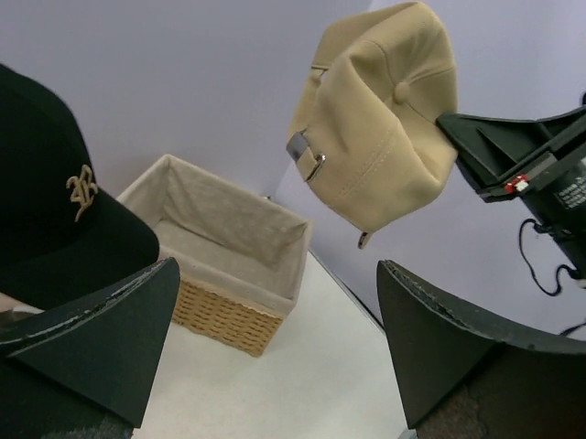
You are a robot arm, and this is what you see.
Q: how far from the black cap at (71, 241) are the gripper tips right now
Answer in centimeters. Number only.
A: 25.9
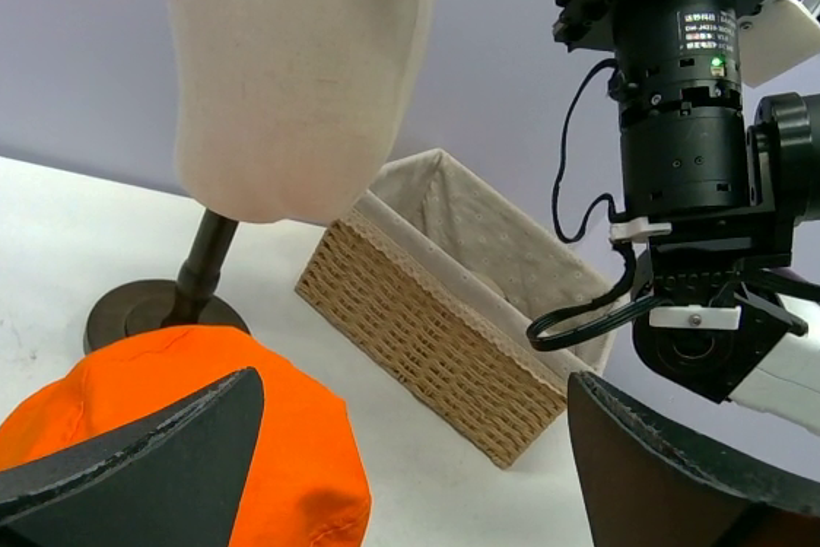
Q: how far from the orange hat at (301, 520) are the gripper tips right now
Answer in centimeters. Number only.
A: 14.4
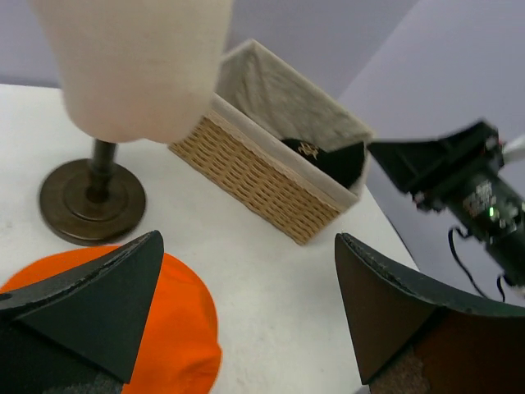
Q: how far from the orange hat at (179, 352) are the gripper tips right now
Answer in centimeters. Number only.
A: 13.7
